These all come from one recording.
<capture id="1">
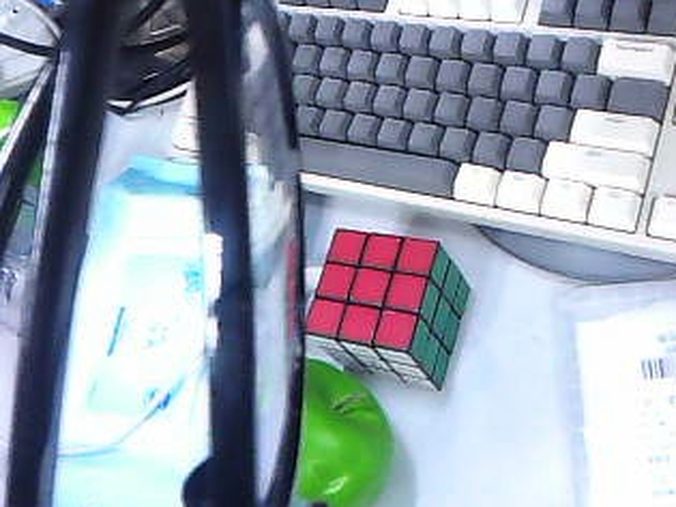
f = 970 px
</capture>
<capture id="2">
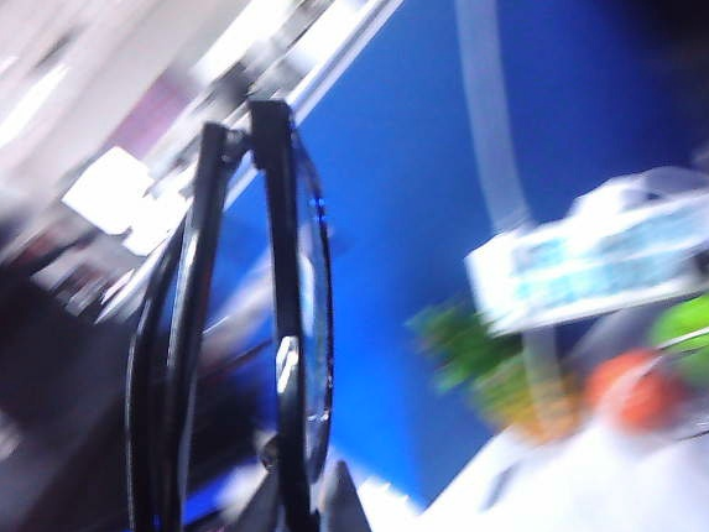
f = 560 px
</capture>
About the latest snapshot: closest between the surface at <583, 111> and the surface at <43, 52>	The surface at <583, 111>
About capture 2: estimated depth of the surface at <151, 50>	445.6 centimeters
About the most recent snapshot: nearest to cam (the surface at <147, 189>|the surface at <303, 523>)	The surface at <303, 523>
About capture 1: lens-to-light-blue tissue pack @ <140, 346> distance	53.2 centimeters
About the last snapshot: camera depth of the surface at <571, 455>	61.9 centimeters
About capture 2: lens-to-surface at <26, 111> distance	440.3 centimeters
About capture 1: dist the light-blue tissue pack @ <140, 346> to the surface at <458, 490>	18.2 centimeters
